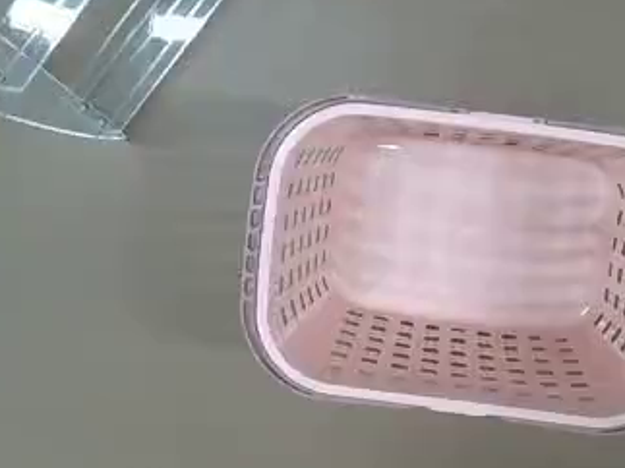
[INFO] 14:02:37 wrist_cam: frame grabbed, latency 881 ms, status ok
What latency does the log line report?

881 ms

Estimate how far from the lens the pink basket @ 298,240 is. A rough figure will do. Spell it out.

five hundred fifty-two millimetres

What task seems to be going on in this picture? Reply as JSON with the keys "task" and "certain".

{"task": "possibly approaching a container to pick something up or put something in it", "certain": false}

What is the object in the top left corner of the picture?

It is a clear, transparent plastic piece, probably part of the gripper.

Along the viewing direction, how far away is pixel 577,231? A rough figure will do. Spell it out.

six hundred twenty millimetres

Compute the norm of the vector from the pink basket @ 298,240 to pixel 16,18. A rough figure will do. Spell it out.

three hundred twenty-three millimetres

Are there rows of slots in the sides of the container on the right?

Yes, there are.

